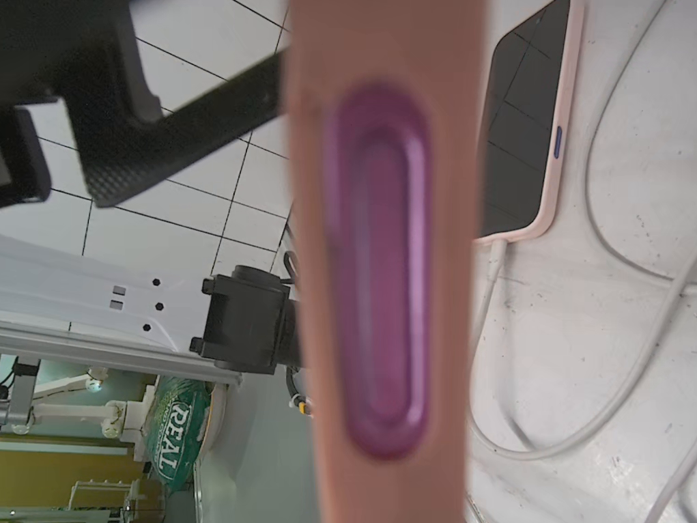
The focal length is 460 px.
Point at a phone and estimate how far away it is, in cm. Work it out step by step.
Location: (534, 57)
Opposite edges: (508, 240), (542, 8)
Apparent size = sqrt((542 - 508)^2 + (240 - 8)^2) = 234 px
Actual size: about 15.2 cm
Depth = focal length * actual size / apparent size = 460 * 15.2 / 234 = 29.9 cm
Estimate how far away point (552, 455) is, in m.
0.258
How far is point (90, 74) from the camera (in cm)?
9.2
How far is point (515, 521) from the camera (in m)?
0.271
